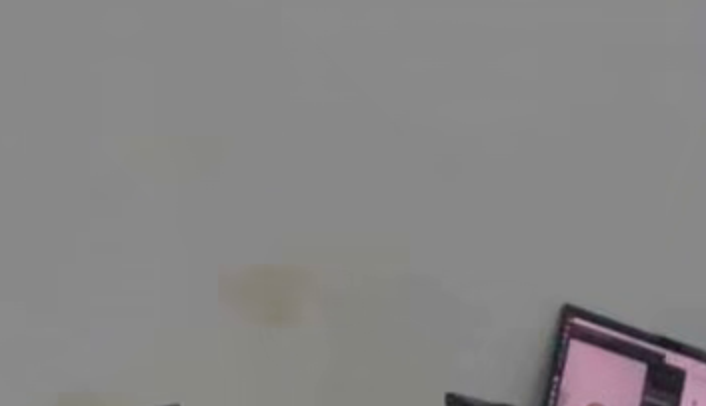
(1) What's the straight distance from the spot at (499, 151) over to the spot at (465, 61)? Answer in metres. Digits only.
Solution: 0.109
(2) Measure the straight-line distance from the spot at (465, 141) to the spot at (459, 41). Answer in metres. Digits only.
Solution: 0.112
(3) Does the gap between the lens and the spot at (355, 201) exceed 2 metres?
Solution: No
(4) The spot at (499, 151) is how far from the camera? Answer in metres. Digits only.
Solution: 0.787
